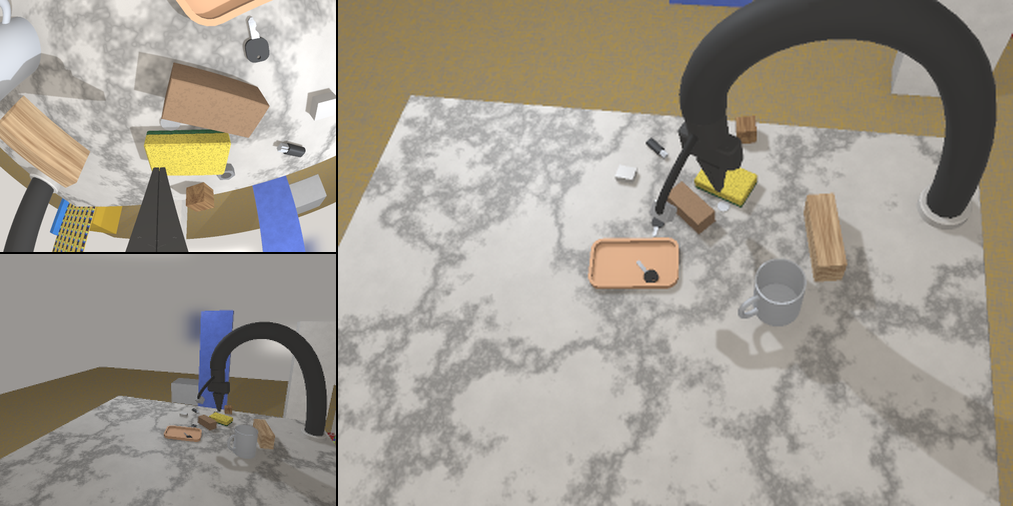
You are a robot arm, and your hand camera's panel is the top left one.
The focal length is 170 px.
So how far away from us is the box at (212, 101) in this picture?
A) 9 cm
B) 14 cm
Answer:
B
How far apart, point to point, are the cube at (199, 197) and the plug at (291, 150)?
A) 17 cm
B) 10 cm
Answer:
A
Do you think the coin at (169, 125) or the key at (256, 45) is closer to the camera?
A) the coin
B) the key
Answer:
B
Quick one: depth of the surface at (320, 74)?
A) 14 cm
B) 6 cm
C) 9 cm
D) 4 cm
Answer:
A
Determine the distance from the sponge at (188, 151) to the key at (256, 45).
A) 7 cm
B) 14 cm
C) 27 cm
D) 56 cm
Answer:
B
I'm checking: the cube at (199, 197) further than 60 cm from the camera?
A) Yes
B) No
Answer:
B
